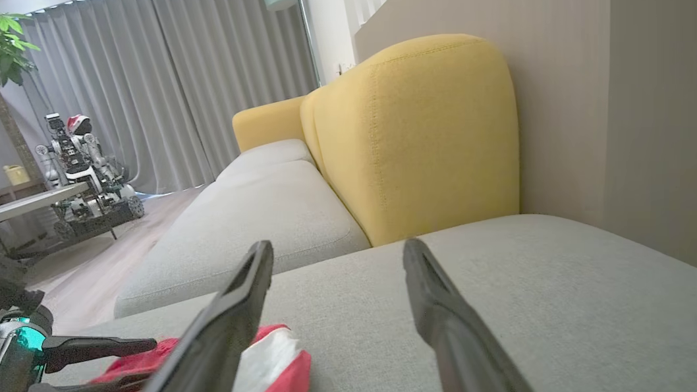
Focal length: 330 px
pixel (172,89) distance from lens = 2.96 m
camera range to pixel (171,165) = 3.13 m
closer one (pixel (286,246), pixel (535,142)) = pixel (535,142)
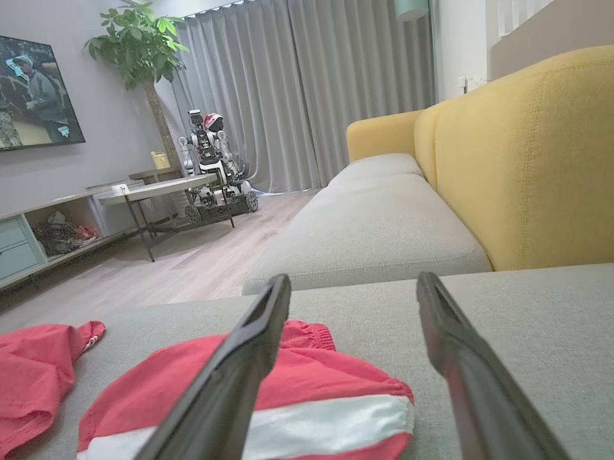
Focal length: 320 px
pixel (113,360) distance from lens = 0.44 m
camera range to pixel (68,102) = 2.40 m
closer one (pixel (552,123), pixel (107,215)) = pixel (552,123)
